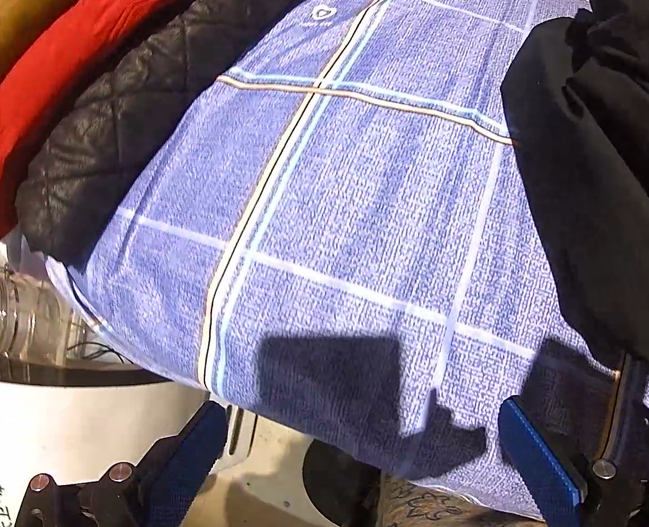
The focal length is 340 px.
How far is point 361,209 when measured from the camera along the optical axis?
197 mm

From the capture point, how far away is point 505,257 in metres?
0.17

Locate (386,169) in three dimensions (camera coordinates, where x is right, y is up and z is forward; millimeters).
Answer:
(37, 58, 200)

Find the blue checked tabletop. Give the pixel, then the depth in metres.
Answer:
[342,196], 0.202 metres

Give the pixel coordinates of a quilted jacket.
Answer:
(143, 114)

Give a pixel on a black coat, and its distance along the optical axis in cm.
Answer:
(635, 152), 10.6 cm

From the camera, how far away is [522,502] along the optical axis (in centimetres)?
13.7

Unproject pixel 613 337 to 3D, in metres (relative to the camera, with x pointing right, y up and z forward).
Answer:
(0.162, -0.037, 0.136)

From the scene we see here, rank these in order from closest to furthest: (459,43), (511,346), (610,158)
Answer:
(610,158) < (511,346) < (459,43)

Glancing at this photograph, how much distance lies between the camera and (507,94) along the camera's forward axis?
0.649ft

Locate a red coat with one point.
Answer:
(69, 46)

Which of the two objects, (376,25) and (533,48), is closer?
(533,48)

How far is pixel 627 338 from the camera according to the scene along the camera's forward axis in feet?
0.41

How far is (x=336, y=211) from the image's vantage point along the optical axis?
200 mm

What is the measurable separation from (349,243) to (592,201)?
0.14m

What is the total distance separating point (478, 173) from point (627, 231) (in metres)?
0.10

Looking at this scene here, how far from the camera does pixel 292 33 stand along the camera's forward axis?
0.25 meters

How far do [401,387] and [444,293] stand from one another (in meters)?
0.06

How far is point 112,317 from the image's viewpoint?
0.764ft

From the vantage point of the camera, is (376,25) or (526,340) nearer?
(526,340)

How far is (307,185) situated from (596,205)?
0.551 ft
